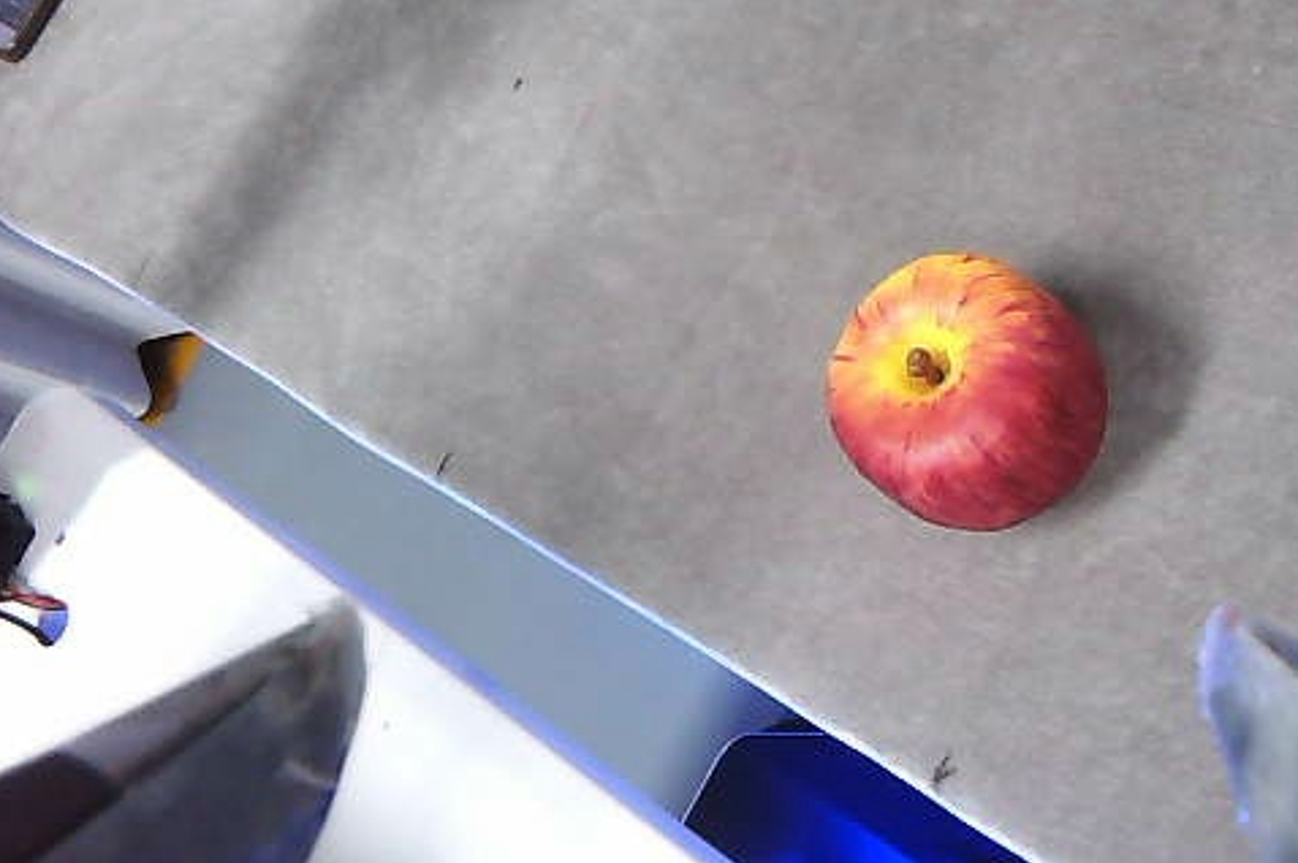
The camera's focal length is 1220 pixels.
In reality, the apple at (968, 392) is 7.4 centimetres wide.
